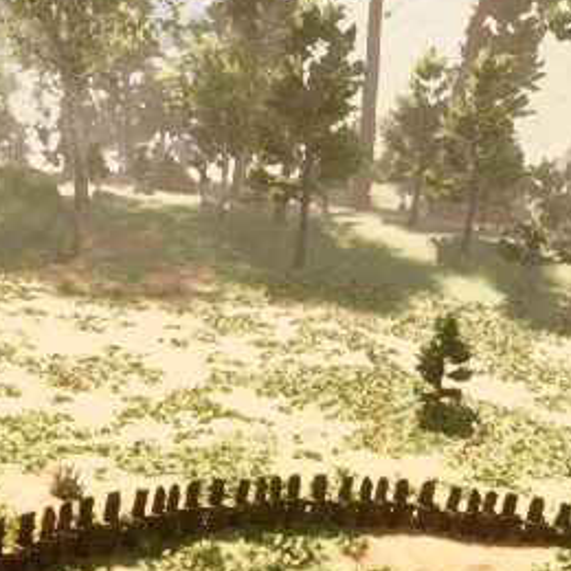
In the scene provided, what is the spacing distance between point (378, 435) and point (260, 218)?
28.7 m

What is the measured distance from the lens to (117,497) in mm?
12869

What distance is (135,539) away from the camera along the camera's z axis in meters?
13.4

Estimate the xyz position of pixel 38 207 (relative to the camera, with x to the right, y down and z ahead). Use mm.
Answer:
(-14097, -4177, 40717)

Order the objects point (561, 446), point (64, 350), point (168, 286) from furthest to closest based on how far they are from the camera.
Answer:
point (168, 286) → point (64, 350) → point (561, 446)

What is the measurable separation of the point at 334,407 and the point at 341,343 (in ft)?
24.0

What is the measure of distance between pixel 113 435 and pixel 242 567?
6.91 metres

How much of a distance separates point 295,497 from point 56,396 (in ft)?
32.0

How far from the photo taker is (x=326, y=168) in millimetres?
42159

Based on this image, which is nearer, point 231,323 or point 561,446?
point 561,446

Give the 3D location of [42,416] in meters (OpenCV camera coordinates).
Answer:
(-7.05, 3.85, 19.85)

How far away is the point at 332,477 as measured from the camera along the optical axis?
17.7 m

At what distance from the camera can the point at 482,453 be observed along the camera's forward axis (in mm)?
20425

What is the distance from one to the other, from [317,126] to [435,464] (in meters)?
25.9

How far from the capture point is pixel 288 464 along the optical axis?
18.3m

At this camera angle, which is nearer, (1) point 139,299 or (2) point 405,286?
(1) point 139,299

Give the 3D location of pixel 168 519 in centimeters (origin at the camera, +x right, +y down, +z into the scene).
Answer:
(-242, 483, 1382)

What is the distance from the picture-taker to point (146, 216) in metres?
46.0

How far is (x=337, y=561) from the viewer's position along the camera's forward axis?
14715 millimetres

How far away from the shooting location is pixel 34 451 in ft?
56.6

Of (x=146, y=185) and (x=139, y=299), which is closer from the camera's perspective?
(x=139, y=299)

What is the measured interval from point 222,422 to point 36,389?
625 cm

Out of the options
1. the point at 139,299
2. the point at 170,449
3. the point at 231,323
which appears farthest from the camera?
the point at 139,299
